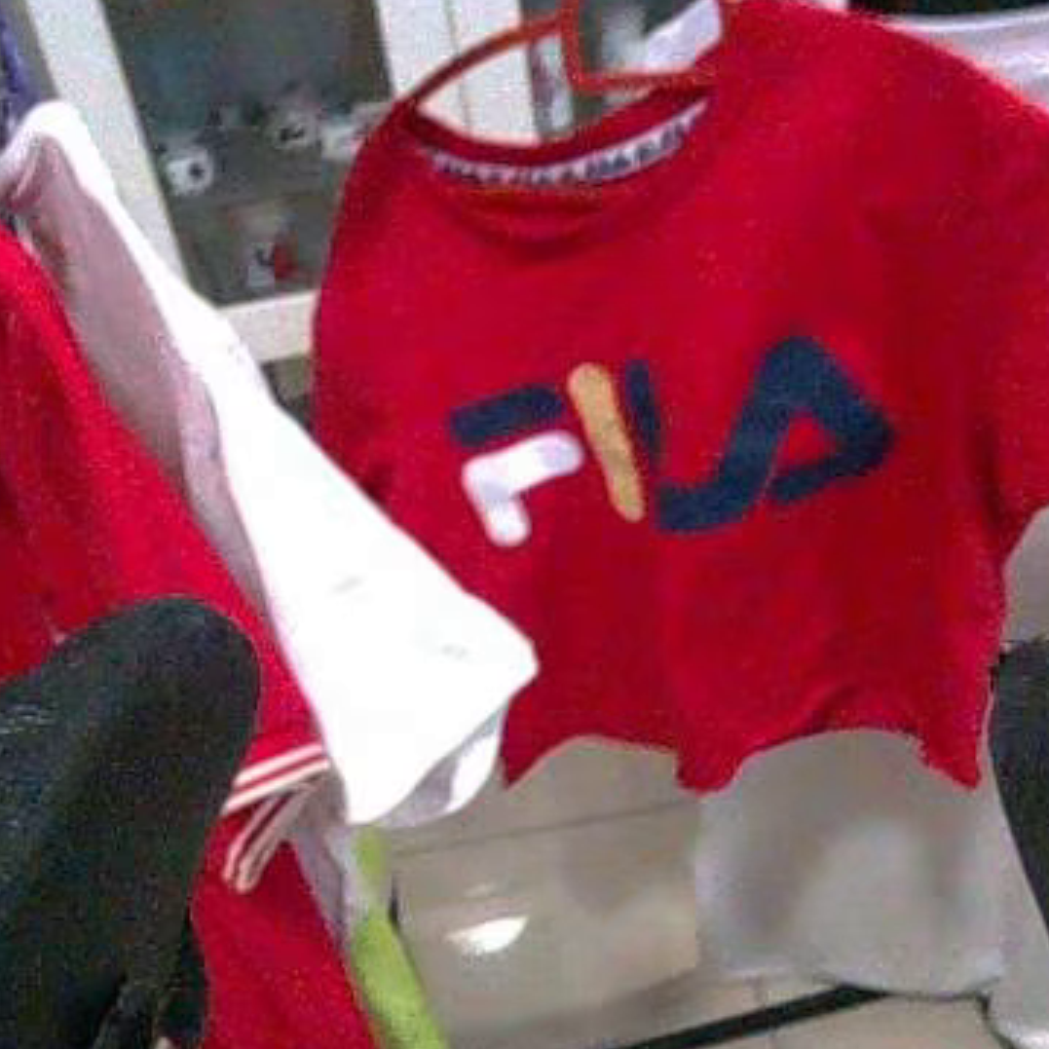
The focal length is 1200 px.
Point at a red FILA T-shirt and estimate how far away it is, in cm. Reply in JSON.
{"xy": [743, 425], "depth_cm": 54.9}
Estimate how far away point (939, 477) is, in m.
0.534
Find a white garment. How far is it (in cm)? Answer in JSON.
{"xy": [305, 571], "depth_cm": 37.3}
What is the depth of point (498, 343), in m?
0.574
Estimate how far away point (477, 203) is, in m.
0.546
